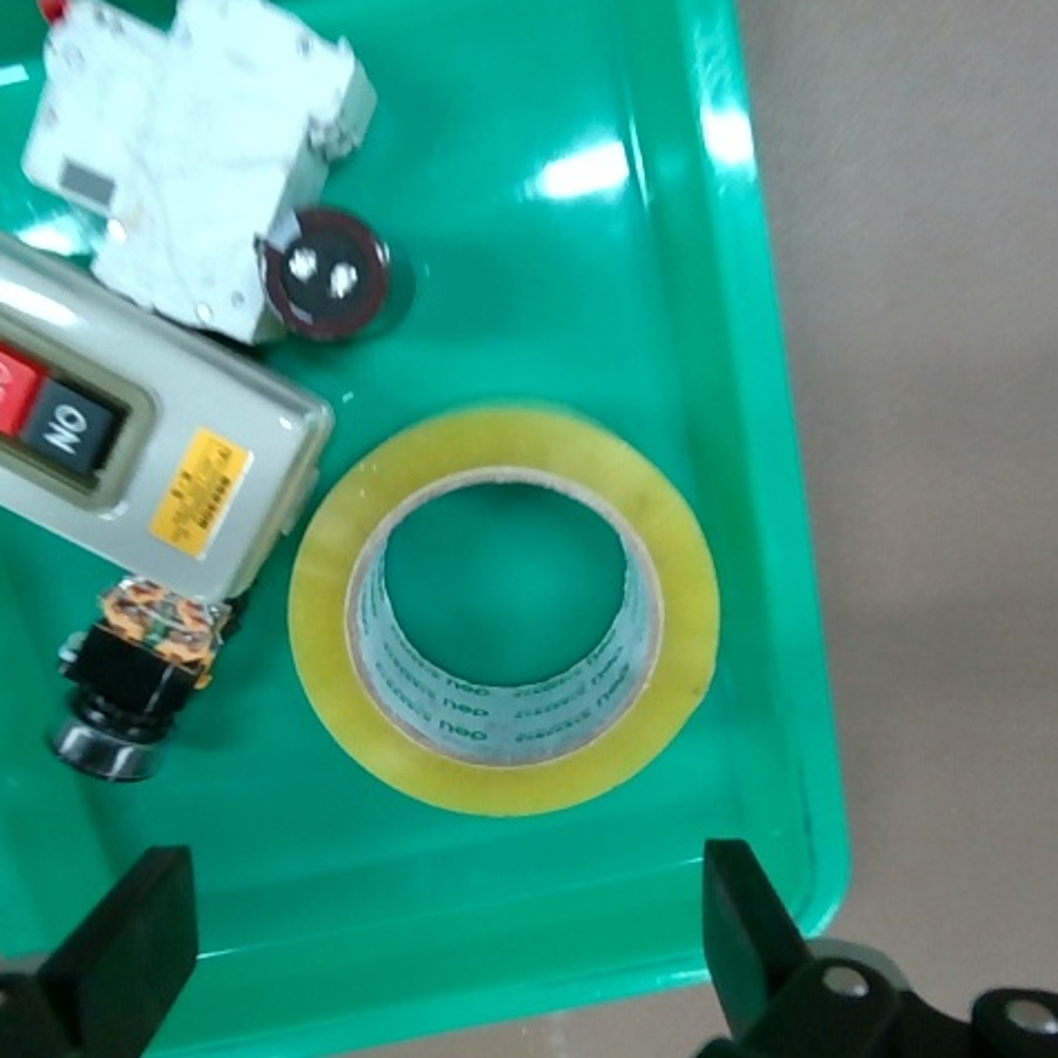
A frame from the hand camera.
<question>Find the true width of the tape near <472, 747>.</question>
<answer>11 cm</answer>
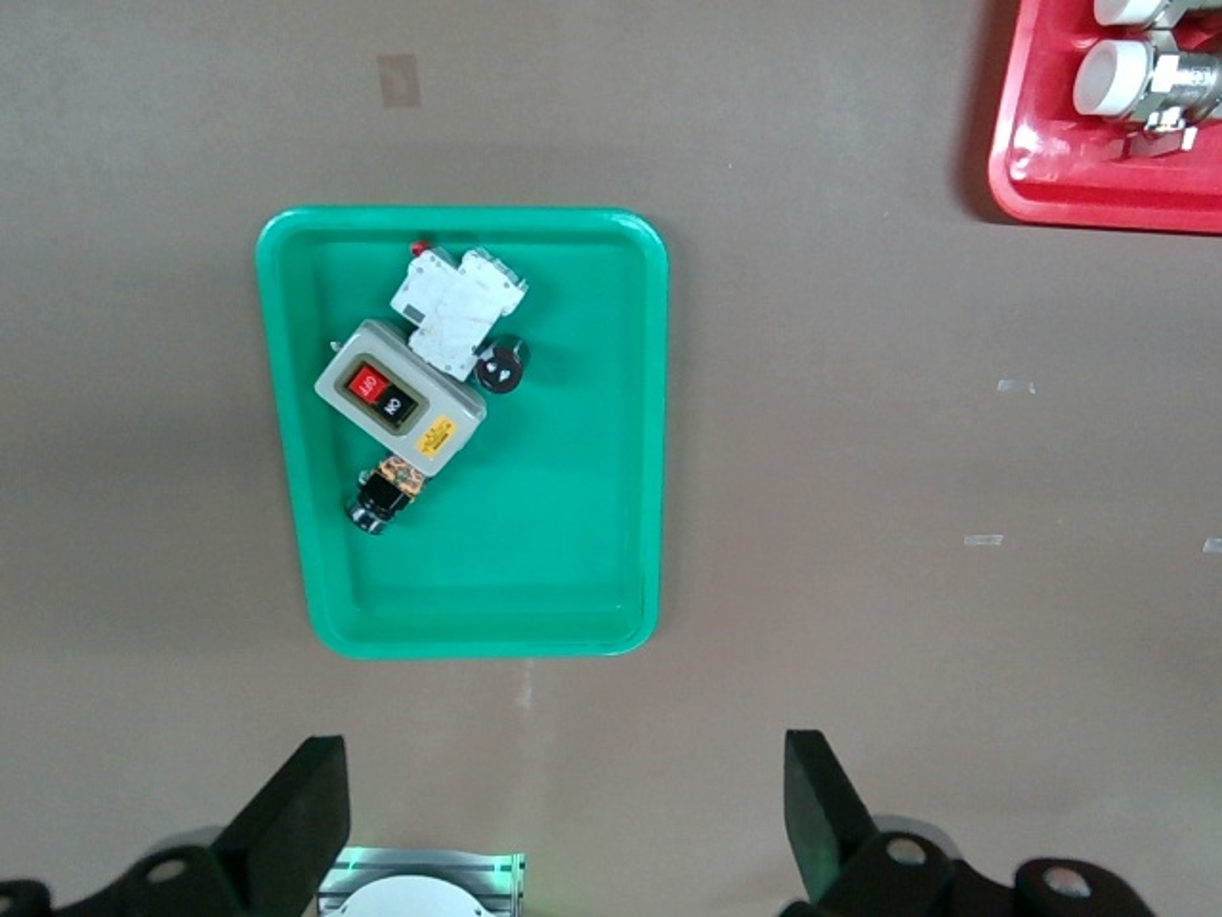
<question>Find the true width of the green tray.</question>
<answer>26 cm</answer>
